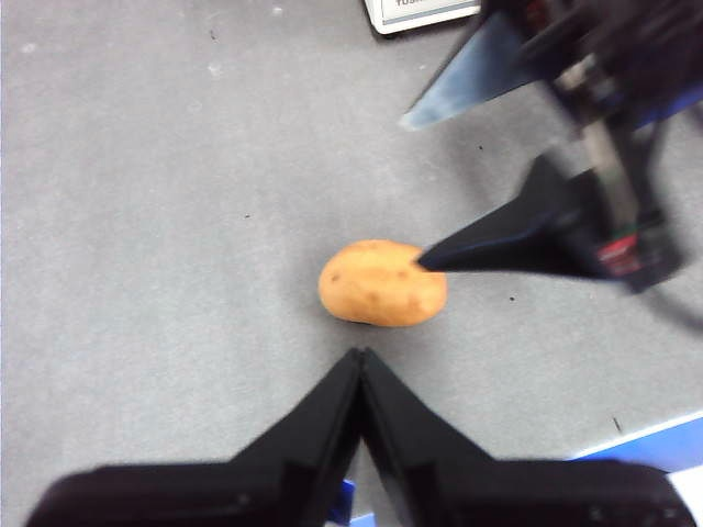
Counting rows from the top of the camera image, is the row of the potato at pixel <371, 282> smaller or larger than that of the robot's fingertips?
Smaller.
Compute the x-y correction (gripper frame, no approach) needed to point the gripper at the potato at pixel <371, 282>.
7 mm right, 52 mm down.
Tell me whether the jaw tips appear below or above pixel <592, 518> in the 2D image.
Above.
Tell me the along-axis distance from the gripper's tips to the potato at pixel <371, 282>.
Approx. 191 mm.
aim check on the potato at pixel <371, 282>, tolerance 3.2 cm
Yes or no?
No.
